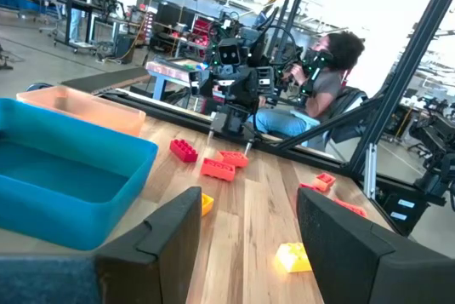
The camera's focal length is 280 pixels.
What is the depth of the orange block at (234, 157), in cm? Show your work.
Actual size ~ 6.9 cm
Opposite edges: (218, 152), (248, 162)
Apparent size = sqrt((248 - 218)**2 + (162 - 152)**2) = 32 px
Distance from the camera = focal length * actual size / apparent size = 280 * 6.9 / 32 = 60.4 cm
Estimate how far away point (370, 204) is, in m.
0.639
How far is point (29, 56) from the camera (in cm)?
411.8
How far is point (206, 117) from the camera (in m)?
0.857
